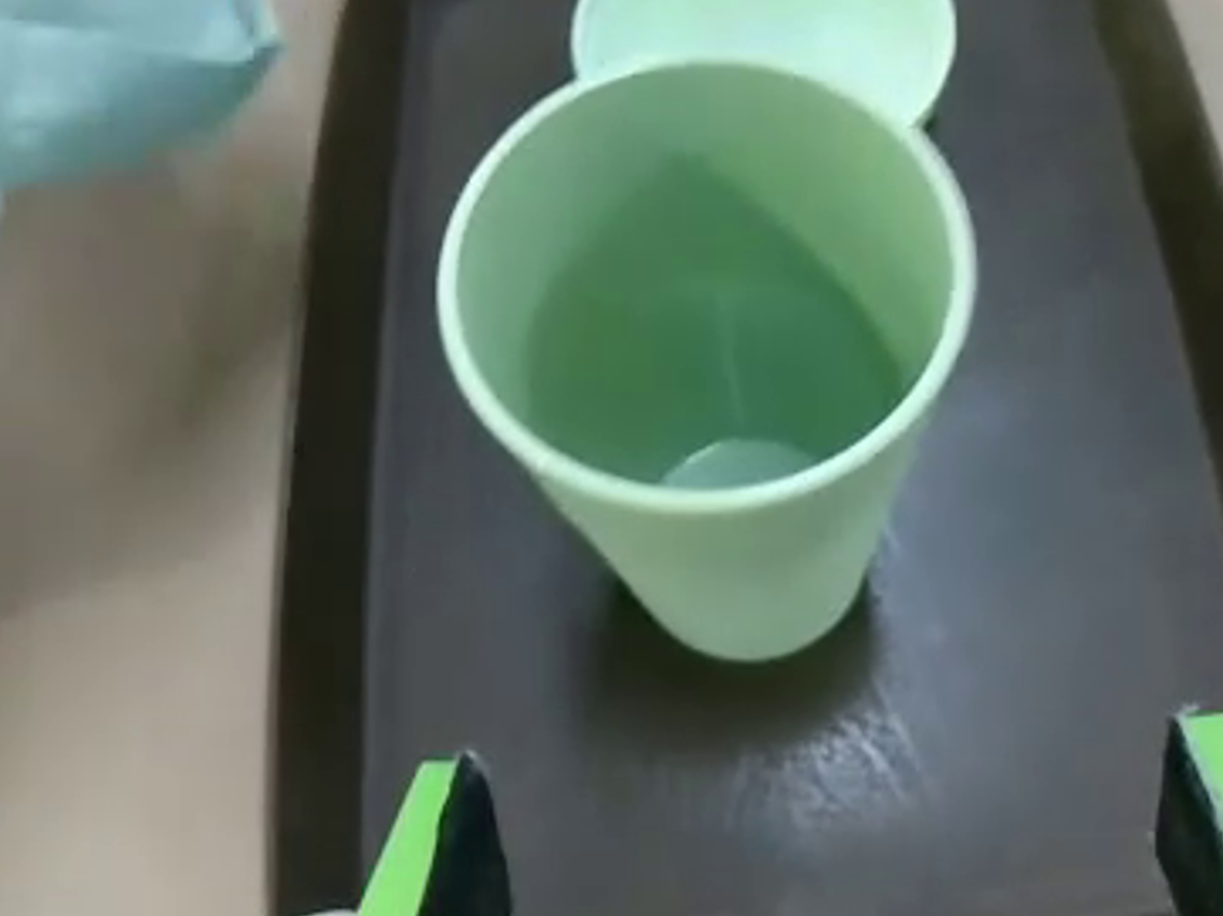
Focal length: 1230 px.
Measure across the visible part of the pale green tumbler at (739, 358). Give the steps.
Real span ≈ 8.4 cm
Edges: (447, 236), (921, 434)
Apparent span = √((921 − 447)² + (434 − 236)²) = 514 px
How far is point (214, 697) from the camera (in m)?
0.332
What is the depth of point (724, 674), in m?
0.327
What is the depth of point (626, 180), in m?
0.237
